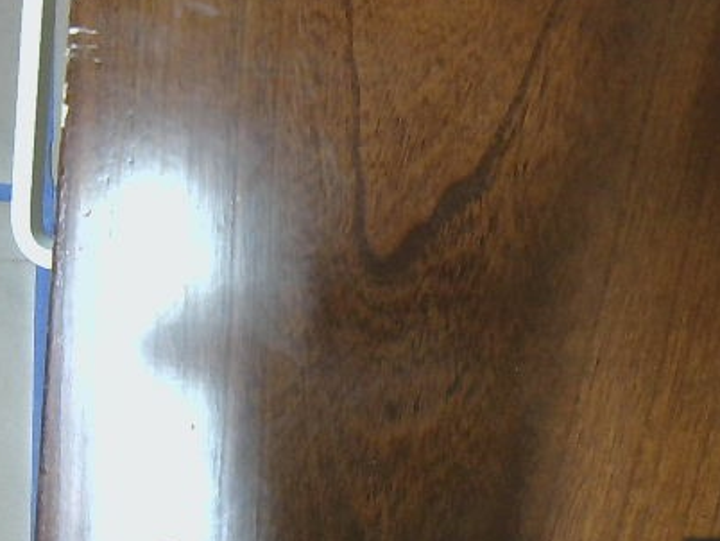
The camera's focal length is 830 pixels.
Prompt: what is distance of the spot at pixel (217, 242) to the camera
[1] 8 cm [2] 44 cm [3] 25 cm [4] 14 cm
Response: [3]

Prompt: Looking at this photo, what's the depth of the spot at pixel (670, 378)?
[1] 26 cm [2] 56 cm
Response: [1]

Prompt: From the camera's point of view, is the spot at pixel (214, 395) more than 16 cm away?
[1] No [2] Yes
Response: [2]

